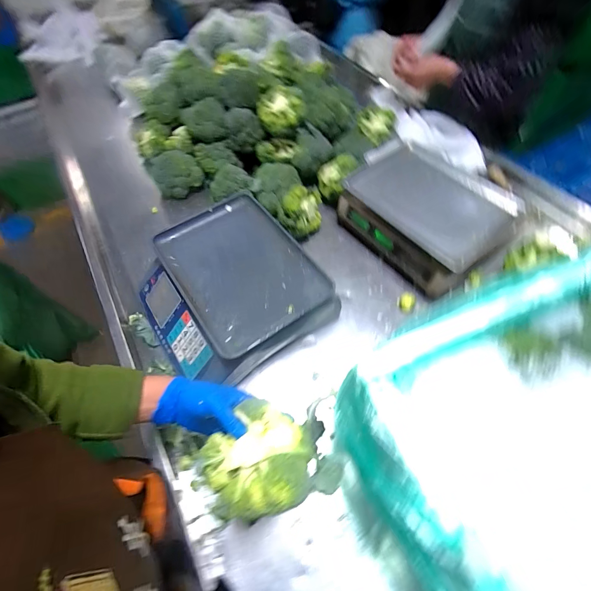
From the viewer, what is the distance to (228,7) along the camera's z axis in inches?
47.66

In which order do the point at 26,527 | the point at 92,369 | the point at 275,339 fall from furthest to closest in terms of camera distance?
the point at 275,339 > the point at 92,369 > the point at 26,527

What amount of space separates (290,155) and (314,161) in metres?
0.10

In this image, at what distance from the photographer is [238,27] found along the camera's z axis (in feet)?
3.70

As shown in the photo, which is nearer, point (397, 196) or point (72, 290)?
point (397, 196)

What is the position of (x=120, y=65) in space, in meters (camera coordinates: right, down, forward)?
(-0.690, -0.912, 1.226)

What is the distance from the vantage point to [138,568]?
11.07 inches

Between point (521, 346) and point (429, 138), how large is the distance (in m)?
0.80

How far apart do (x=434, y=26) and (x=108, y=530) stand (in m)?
1.27

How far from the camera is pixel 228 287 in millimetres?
590

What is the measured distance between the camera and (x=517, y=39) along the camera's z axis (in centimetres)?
72.3

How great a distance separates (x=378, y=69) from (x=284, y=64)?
68.7 centimetres

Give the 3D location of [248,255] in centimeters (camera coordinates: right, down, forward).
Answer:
(-9.6, -8.1, 62.8)

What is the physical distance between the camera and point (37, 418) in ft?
0.83

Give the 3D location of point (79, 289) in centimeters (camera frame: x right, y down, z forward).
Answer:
(-140.5, -4.2, 201.9)

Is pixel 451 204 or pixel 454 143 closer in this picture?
pixel 451 204

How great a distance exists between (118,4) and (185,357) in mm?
2061

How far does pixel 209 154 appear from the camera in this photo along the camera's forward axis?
859 mm

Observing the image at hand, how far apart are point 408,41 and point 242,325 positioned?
97.3 cm

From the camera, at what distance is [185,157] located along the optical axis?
88.2 centimetres

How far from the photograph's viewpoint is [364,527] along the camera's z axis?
0.50 metres

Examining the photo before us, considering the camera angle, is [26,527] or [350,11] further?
[350,11]

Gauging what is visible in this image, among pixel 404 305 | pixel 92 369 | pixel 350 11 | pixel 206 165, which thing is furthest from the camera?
pixel 350 11
